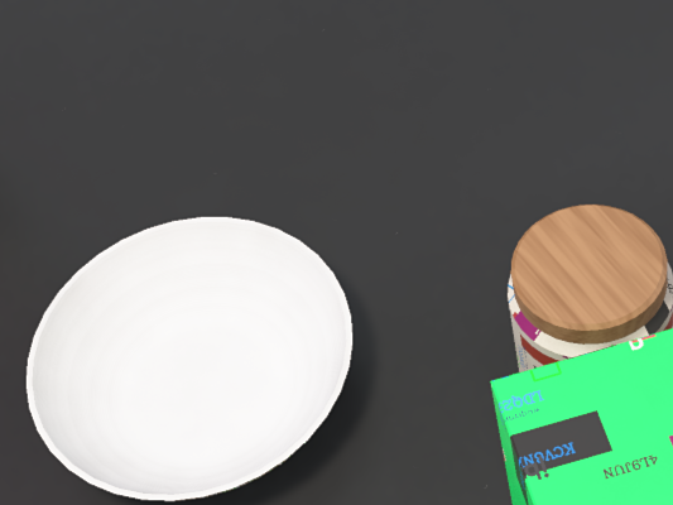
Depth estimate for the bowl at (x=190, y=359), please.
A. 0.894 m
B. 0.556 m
A
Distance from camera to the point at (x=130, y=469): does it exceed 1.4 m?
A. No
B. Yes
A
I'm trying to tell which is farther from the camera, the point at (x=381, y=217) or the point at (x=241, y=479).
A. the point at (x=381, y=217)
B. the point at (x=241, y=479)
A
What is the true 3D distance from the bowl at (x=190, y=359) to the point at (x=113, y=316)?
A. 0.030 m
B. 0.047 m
B
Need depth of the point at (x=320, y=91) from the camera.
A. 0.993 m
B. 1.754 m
A
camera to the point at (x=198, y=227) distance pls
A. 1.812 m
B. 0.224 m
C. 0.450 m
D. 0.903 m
D
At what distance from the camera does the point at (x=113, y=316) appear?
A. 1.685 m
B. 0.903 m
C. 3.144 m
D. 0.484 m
B
